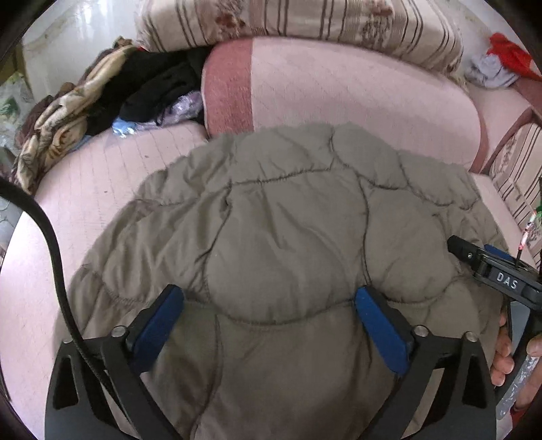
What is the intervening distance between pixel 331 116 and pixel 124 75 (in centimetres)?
51.8

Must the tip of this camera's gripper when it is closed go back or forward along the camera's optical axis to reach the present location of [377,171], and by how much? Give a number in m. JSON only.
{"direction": "forward", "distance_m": 0.022}

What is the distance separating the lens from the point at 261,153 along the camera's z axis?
0.177 m

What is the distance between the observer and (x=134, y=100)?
0.336m

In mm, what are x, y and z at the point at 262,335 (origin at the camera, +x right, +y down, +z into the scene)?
(-4, 61, 105)

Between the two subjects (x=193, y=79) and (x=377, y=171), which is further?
(x=193, y=79)

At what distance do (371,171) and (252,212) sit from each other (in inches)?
4.05

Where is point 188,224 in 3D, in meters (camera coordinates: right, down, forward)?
(-0.058, -0.001, 0.140)

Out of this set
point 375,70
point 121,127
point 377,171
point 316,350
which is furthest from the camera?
point 121,127

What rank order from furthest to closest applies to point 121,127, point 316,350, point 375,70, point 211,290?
point 121,127, point 375,70, point 211,290, point 316,350

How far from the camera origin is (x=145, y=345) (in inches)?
2.46

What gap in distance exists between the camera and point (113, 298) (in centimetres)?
11.6

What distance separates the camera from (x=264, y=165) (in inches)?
6.67

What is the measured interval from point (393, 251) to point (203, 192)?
150 millimetres

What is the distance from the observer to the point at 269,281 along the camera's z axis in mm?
115

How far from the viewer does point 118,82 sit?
32.8cm

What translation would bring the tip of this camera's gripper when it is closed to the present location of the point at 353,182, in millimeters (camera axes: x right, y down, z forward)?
(65, -68, 19)

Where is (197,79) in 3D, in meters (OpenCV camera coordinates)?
(-0.162, -0.330, 0.363)

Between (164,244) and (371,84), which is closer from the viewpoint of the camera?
(164,244)

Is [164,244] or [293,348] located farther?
[164,244]

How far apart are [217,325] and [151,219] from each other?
9.8 cm

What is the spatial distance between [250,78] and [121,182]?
0.291 m

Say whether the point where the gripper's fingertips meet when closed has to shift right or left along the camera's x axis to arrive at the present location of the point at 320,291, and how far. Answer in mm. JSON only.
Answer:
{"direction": "right", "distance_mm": 29}

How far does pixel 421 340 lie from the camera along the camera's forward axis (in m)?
0.056

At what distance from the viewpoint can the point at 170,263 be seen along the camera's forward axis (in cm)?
12.8

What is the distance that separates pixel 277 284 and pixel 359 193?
0.091 meters

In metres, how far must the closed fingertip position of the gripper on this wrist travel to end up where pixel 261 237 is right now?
0.028
